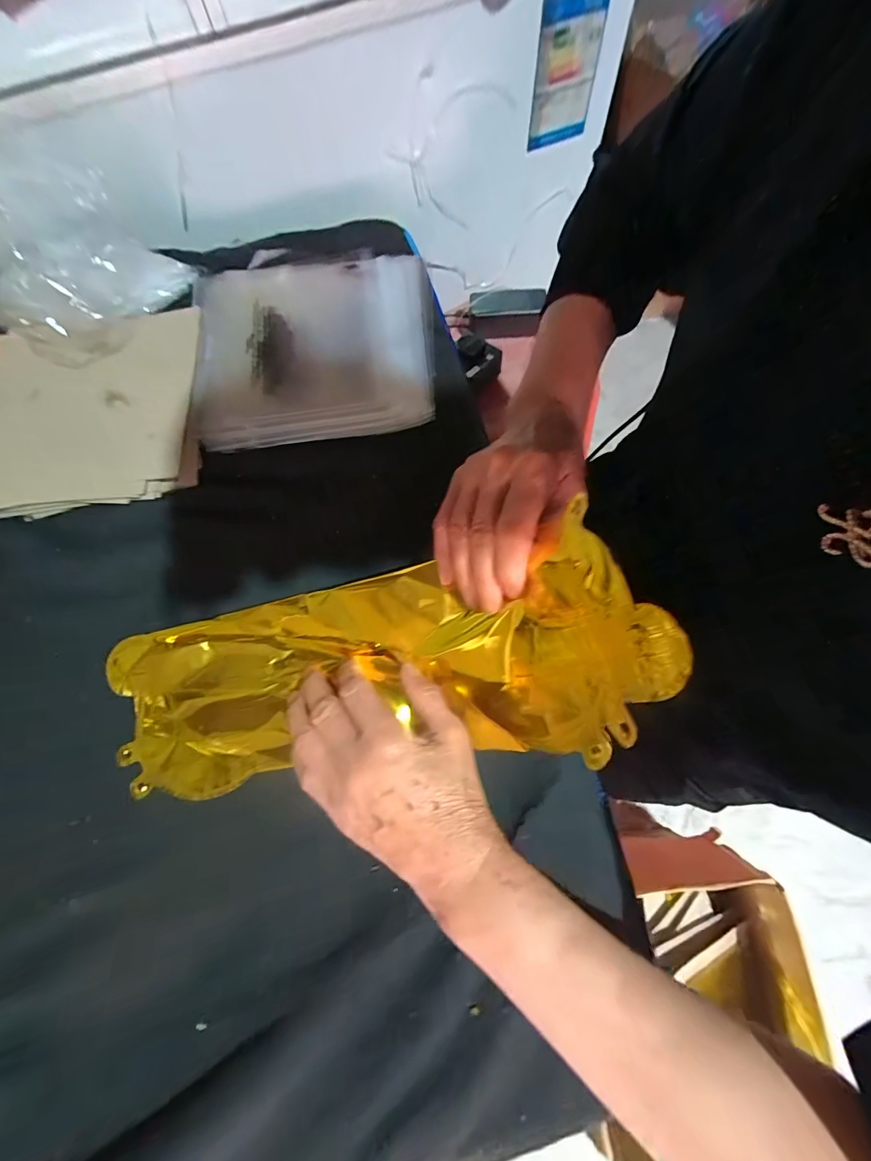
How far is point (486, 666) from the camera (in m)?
0.229
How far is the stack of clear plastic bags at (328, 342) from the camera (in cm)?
41.5
